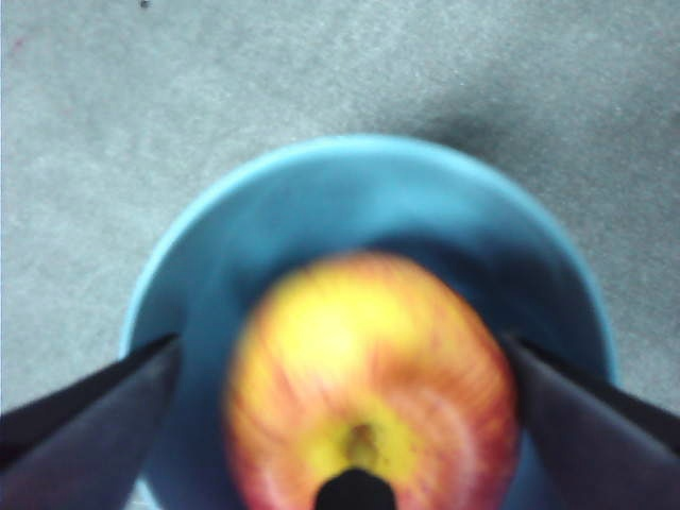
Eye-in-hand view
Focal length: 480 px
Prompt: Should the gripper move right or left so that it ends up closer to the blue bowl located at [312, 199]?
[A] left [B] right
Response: [A]

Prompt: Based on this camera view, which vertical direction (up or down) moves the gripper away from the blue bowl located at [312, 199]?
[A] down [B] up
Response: [A]

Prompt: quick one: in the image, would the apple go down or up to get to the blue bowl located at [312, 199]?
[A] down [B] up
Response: [B]

